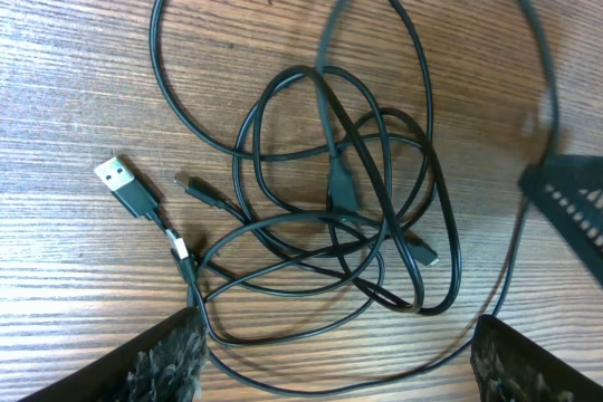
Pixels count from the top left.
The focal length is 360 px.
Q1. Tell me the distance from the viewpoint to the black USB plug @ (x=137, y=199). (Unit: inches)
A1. 6.9

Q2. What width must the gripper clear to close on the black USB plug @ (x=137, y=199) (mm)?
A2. 13

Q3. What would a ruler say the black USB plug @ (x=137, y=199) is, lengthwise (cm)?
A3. 3.6

